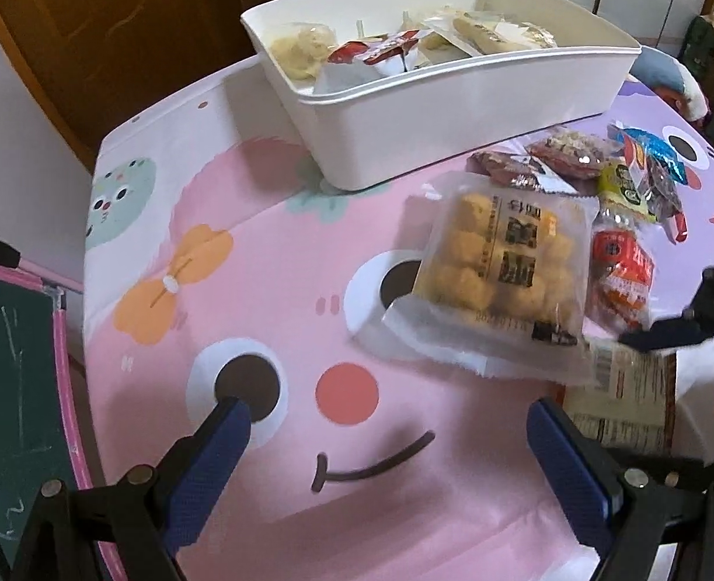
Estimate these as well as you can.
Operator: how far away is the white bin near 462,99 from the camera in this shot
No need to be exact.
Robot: ~0.20 m
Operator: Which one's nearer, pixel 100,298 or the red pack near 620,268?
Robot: The red pack near 620,268
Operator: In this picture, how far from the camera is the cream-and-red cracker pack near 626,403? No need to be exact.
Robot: ~0.14 m
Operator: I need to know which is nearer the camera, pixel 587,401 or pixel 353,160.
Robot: Pixel 587,401
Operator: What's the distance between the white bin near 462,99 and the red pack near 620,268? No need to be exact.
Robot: ~0.14 m
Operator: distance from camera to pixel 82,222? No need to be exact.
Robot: ~1.03 m
